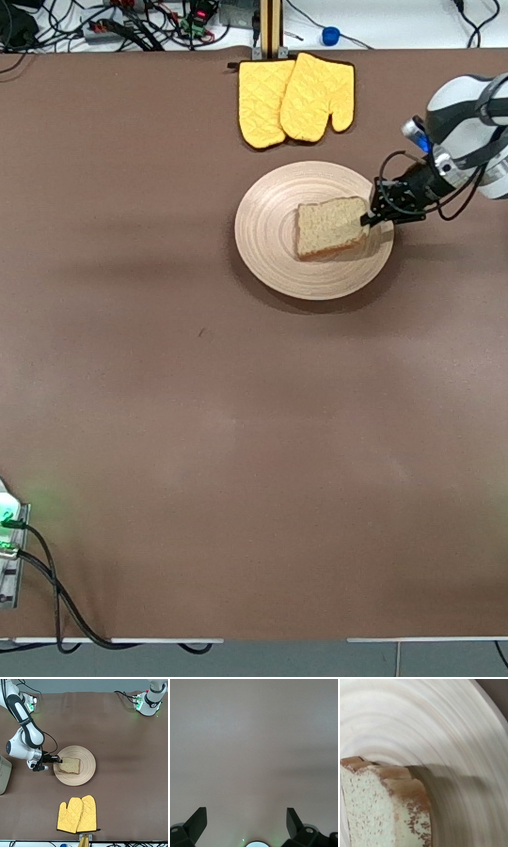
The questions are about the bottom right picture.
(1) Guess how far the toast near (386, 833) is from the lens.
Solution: 0.151m
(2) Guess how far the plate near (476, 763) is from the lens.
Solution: 0.167m
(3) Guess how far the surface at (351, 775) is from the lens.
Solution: 0.197m
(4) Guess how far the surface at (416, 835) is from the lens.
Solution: 0.137m
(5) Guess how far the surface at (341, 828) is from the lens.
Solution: 0.287m
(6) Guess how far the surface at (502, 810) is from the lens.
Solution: 0.157m
